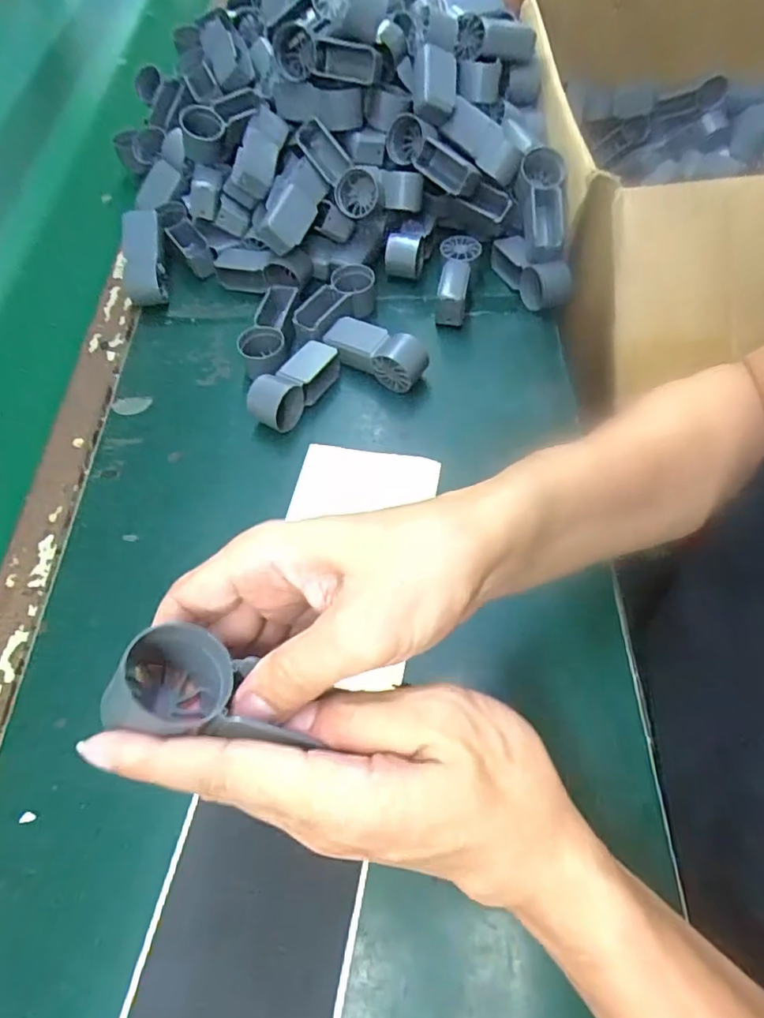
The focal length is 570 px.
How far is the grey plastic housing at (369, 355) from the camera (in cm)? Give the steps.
Edge pixels: (333, 324), (422, 376)
Real span ≈ 8.9 cm
Span in pixels = √((422 − 333)² + (376 − 324)²) = 103 px
Depth = focal length × real span / span in pixels = 570 × 8.9 / 103 = 49.3 cm
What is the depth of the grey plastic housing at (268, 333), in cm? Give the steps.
Edge pixels: (277, 284), (254, 380)
Real span ≈ 8.7 cm
Span in pixels = √((277 − 254)² + (380 − 284)²) = 99 px
Depth = focal length × real span / span in pixels = 570 × 8.7 / 99 = 50.1 cm
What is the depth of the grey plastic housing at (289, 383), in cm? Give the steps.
Edge pixels: (327, 344), (258, 422)
Real span ≈ 8.7 cm
Span in pixels = √((327 − 258)² + (422 − 344)²) = 104 px
Depth = focal length × real span / span in pixels = 570 × 8.7 / 104 = 47.7 cm
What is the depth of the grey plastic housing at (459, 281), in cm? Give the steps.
Edge pixels: (461, 235), (455, 328)
Real span ≈ 8.7 cm
Span in pixels = √((461 − 455)² + (328 − 235)²) = 93 px
Depth = focal length × real span / span in pixels = 570 × 8.7 / 93 = 53.3 cm
